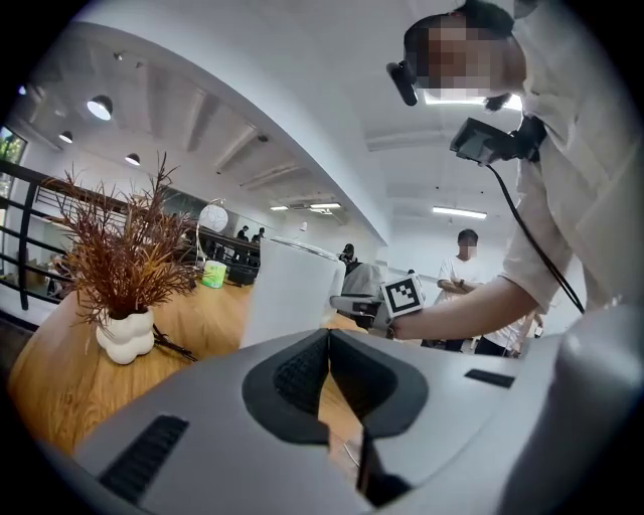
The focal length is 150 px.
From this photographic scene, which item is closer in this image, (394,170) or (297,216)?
(394,170)

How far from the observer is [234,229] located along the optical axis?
5.206 metres

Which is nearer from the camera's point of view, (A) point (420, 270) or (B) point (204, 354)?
(B) point (204, 354)

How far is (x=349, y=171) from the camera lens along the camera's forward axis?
2.285m

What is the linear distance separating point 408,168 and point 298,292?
12.347ft

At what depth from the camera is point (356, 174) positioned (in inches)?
97.73

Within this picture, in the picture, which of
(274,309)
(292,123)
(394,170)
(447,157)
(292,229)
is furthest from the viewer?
(292,229)

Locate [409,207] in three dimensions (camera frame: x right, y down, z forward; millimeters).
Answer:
(2591, -1496, 4117)

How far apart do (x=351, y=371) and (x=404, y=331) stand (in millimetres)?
237

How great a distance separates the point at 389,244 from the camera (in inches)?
177.72

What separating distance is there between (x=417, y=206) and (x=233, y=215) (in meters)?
6.217

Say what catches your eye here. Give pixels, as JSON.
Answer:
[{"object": "white lumpy vase", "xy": [127, 339]}]

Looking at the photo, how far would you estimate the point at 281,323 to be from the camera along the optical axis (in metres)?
0.183

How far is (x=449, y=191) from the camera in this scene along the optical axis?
2.860m

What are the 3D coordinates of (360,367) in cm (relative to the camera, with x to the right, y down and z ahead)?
(2.0, 6.0, 7.0)

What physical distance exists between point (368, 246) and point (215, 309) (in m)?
4.706

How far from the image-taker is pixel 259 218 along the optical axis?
5.973 metres

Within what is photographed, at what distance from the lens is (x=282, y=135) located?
1300mm
